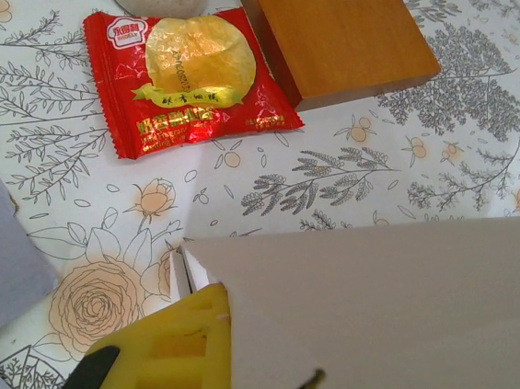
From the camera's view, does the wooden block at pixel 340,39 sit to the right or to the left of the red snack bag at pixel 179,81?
right
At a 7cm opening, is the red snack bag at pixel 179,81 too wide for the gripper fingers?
yes
